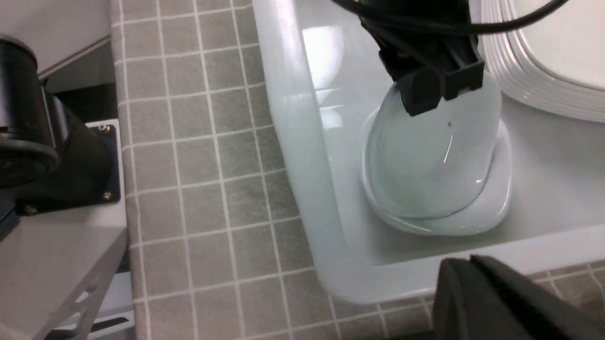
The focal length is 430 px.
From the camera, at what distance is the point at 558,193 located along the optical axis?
1.307ft

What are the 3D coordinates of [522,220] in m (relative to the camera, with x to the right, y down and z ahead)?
(0.192, 0.039, 0.390)

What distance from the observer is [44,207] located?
15.58 inches

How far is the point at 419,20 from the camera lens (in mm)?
225

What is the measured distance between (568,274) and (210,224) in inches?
12.61

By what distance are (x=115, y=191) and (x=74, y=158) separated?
0.064 meters

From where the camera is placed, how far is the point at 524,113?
0.423 metres

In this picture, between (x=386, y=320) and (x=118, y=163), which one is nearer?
(x=386, y=320)

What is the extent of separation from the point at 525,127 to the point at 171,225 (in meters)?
0.348

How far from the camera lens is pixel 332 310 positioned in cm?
36.8

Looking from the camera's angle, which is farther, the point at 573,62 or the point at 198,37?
the point at 198,37

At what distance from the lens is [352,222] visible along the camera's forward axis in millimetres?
389

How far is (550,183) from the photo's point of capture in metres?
0.401

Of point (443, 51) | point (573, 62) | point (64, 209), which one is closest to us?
point (443, 51)

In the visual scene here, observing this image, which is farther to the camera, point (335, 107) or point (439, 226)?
point (335, 107)

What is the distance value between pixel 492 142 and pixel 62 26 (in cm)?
60.3

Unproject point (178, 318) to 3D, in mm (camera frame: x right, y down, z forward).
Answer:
(-113, 119, 366)

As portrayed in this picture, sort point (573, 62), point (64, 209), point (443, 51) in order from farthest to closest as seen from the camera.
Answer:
point (64, 209) > point (573, 62) > point (443, 51)

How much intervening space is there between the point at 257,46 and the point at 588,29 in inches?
12.03

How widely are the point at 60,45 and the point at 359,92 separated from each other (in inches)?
17.89

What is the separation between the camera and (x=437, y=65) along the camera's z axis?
0.224 meters

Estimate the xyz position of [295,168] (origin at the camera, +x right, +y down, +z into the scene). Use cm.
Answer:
(-0.9, -0.6, 25.8)

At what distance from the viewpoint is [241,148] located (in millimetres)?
411
